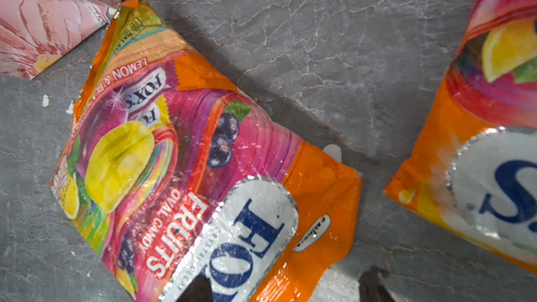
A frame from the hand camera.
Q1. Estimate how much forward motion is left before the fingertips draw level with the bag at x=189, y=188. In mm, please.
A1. 34 millimeters

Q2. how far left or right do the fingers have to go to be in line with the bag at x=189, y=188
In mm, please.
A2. left 40 millimeters

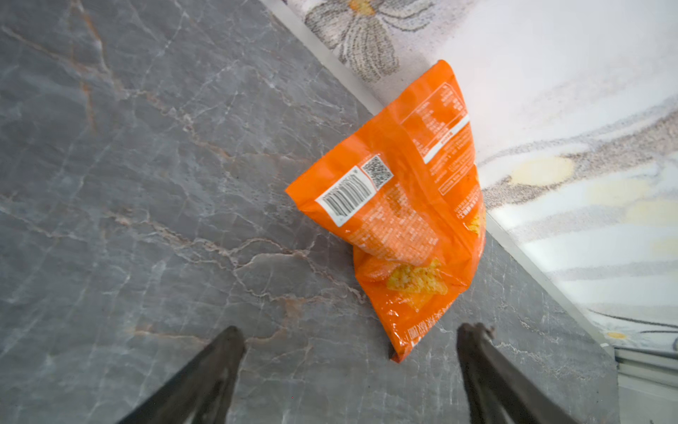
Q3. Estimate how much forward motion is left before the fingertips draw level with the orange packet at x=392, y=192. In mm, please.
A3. 60 millimeters

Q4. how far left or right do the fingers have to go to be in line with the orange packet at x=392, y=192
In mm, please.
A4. right 25 millimeters

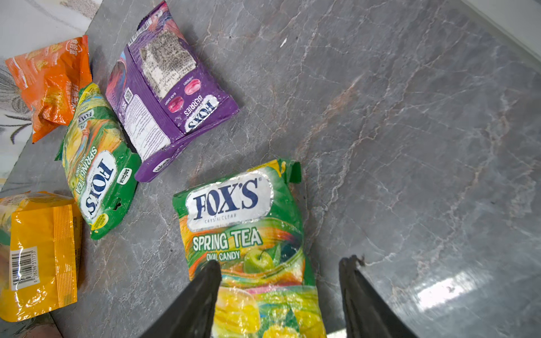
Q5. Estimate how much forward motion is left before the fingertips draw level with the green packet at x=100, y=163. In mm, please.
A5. 140 millimeters

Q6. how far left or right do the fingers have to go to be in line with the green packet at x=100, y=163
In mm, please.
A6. left 211 millimeters

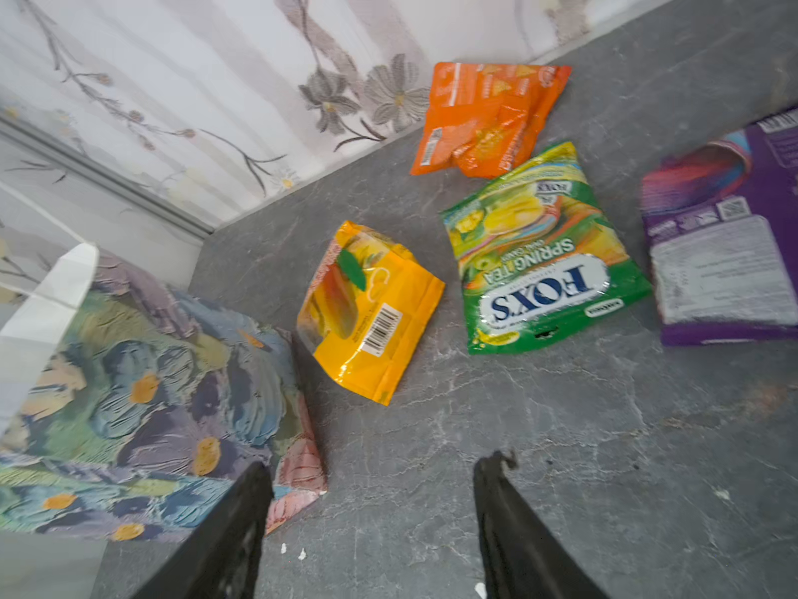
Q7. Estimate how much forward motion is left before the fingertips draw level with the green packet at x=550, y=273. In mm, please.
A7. 185 millimeters

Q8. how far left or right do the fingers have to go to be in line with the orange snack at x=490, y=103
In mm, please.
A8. right 130 millimeters

